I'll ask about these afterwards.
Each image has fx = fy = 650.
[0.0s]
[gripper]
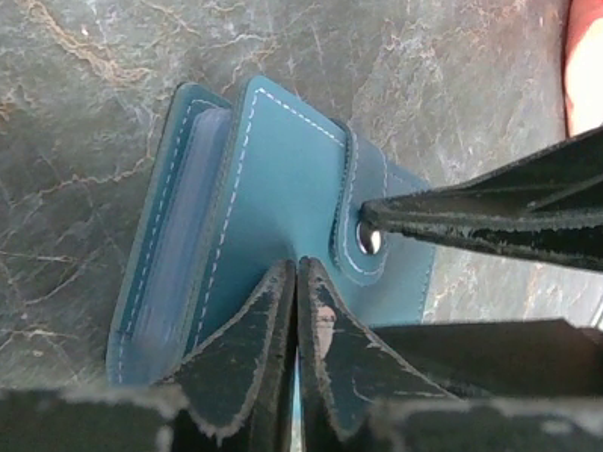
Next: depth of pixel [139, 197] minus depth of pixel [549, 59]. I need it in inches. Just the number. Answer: -9.7
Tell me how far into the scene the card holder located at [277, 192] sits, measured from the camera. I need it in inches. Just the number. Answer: 5.7
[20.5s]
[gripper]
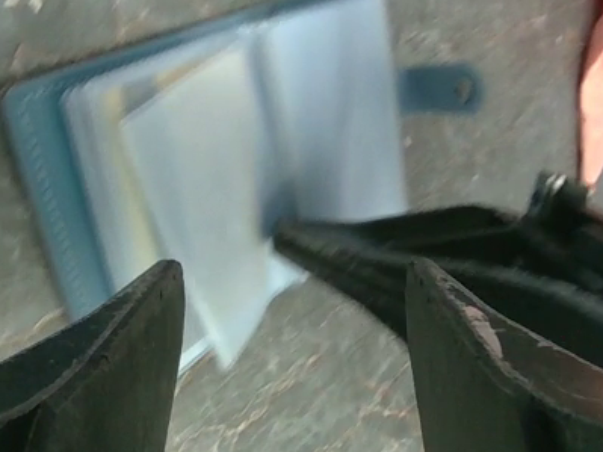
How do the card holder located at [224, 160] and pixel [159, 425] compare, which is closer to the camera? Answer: pixel [159, 425]
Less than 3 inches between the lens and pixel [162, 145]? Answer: No
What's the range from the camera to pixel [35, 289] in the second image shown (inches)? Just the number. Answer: 6.9
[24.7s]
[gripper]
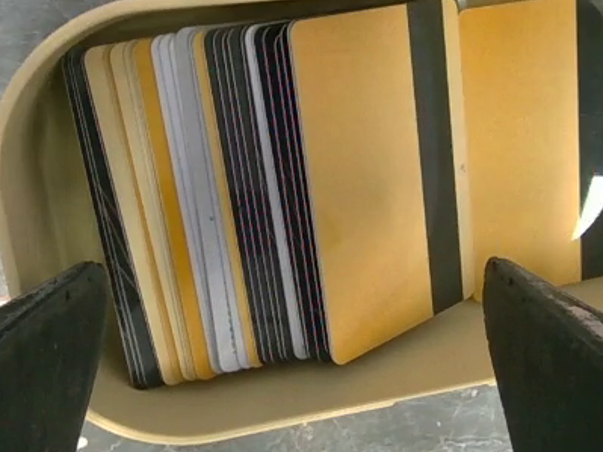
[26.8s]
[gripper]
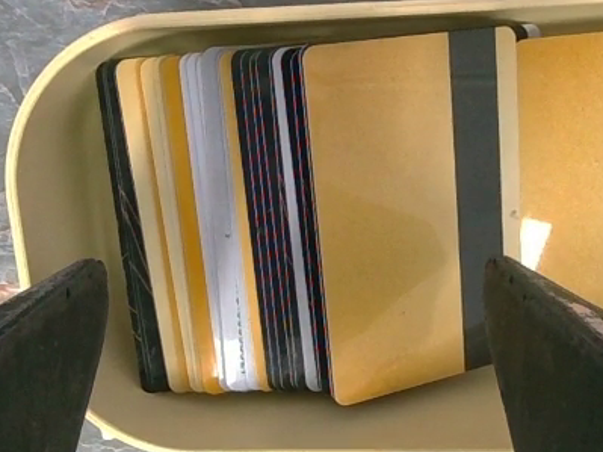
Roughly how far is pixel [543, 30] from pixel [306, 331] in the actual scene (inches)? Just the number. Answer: 3.6
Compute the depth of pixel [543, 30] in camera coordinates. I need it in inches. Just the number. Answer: 6.0
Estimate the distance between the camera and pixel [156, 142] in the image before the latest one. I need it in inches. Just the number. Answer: 6.0
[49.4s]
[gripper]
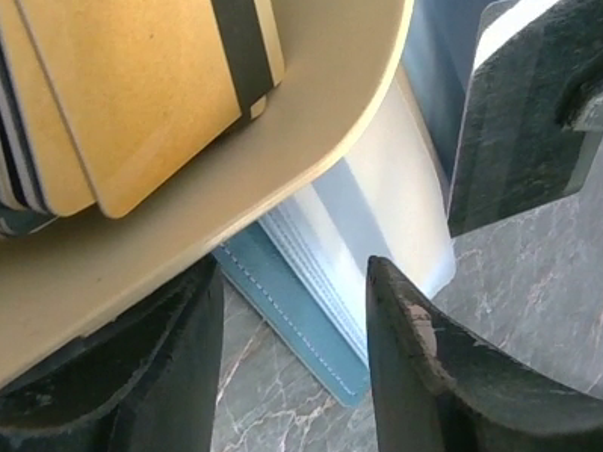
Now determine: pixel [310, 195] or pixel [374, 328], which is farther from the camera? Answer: pixel [310, 195]
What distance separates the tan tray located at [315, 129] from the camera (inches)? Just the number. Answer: 4.4
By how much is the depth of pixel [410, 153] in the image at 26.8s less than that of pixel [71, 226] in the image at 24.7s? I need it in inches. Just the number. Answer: 1.0
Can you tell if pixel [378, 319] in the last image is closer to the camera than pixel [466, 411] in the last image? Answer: No
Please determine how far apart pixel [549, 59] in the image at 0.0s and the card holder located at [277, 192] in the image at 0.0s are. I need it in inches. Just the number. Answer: 12.1
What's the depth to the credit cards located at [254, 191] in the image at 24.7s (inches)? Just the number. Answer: 6.2
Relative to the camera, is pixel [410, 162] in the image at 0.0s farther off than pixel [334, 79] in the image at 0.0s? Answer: Yes
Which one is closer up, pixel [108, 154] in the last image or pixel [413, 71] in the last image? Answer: pixel [108, 154] in the last image
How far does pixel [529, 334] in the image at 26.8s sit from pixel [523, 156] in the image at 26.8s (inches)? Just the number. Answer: 2.0
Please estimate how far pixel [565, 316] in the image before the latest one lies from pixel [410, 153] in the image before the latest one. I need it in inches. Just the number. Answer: 2.2
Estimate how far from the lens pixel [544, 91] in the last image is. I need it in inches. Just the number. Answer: 7.0
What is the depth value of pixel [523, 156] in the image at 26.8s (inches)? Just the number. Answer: 6.1
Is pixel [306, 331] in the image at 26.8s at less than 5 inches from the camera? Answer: No
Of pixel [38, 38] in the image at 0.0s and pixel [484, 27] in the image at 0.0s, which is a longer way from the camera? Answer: pixel [484, 27] in the image at 0.0s
